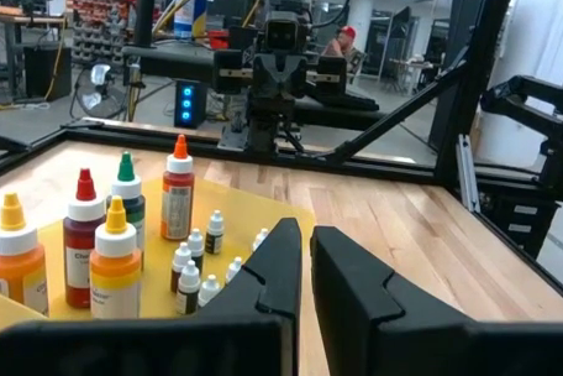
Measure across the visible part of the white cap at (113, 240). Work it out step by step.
True span ≈ 2.6 cm
Endpoints: (95, 240), (135, 240)
Span in the image = 135 - 95 = 40 px
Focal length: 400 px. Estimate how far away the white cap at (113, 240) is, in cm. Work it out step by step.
Depth = focal length * true span / span in the image = 400 * 2.6 / 40 = 26.0 cm
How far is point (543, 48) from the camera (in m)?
3.32
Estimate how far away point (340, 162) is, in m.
0.74
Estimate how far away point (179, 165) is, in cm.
41.5
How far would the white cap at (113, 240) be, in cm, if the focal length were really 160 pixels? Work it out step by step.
Depth = focal length * true span / span in the image = 160 * 2.6 / 40 = 10.4 cm
